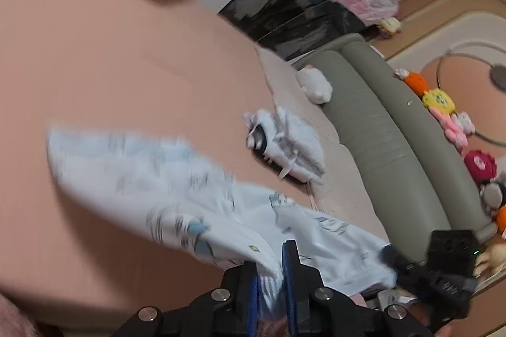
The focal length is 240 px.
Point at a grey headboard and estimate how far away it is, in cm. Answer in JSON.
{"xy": [376, 130], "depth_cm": 108.5}
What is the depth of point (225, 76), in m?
0.649
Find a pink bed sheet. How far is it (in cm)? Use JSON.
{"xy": [101, 76], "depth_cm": 29.5}
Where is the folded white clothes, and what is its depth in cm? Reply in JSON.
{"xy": [295, 146], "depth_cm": 58.3}
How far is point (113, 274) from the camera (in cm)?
20.6
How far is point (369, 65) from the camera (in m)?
1.231
